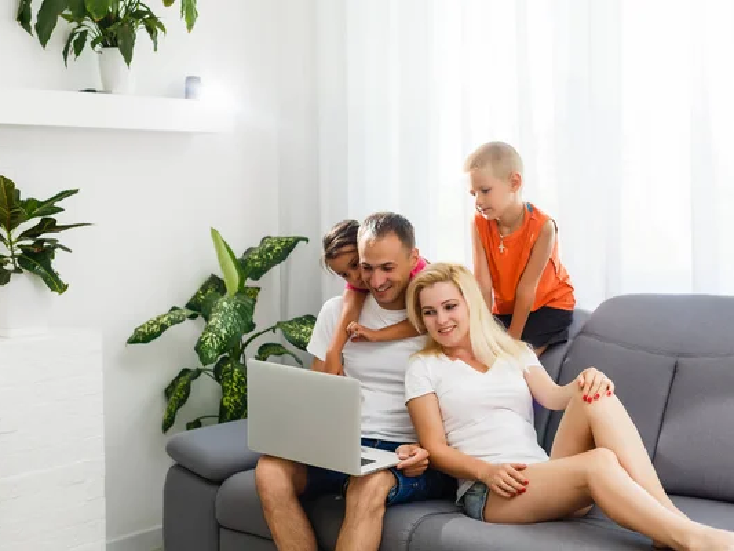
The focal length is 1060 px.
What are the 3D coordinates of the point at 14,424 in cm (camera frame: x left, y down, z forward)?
(100, 42, 302)

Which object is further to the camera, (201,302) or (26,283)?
(201,302)

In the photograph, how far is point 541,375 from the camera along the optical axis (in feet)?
9.10

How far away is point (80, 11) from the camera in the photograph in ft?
10.4

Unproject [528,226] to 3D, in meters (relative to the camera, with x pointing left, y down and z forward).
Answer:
(-0.45, -0.14, 2.99)

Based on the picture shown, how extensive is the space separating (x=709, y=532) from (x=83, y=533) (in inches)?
75.3

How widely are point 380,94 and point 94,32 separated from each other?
3.30 ft

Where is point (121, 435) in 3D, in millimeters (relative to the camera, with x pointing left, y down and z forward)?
(849, 556, 3681)

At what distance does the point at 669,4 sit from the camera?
2.99 metres

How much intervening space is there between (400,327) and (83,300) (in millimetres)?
1209

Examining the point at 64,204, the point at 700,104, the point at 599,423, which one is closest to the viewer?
the point at 599,423

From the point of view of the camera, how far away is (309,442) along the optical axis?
265cm

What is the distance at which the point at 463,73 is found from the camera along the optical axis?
3.48 m

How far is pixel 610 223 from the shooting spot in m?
3.16

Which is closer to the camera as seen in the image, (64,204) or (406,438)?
(406,438)

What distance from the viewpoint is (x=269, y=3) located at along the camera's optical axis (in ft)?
13.4

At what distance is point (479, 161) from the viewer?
2.91 metres

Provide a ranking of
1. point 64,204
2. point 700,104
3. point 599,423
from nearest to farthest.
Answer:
point 599,423
point 700,104
point 64,204

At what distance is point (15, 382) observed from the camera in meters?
3.01

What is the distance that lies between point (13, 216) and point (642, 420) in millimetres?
1849

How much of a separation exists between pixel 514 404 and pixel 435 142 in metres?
1.20

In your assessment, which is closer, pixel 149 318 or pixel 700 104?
pixel 700 104

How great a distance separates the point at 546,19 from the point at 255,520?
1.73 metres
